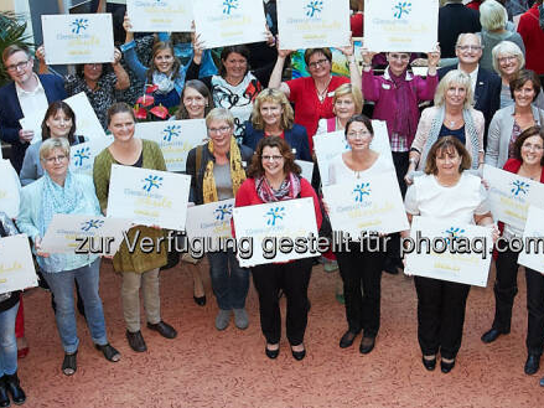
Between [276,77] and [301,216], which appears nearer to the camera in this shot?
[301,216]

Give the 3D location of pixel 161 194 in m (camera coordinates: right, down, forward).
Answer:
(-0.68, -0.07, 5.23)

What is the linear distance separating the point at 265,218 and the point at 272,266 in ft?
1.57

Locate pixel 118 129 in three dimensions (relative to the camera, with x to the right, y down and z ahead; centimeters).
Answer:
(-96, -47, 528)

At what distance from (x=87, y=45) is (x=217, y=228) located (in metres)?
2.07

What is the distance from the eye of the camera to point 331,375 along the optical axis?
5567 mm

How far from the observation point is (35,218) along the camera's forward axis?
5.20 m

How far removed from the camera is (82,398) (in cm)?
550

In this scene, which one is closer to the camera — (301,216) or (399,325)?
(301,216)

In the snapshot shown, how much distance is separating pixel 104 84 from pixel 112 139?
0.75 meters

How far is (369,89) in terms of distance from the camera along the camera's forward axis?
6137mm

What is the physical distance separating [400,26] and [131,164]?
7.42 feet

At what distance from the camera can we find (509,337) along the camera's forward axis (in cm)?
581

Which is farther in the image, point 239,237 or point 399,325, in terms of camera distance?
point 399,325

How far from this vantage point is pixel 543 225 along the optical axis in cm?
464

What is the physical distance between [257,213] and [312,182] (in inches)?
47.5

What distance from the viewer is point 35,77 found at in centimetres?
629

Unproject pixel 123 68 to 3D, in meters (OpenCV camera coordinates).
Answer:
(-1.17, -1.07, 6.62)

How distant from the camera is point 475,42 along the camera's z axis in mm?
5790

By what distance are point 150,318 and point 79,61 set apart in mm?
2107

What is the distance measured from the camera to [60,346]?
6.03 meters
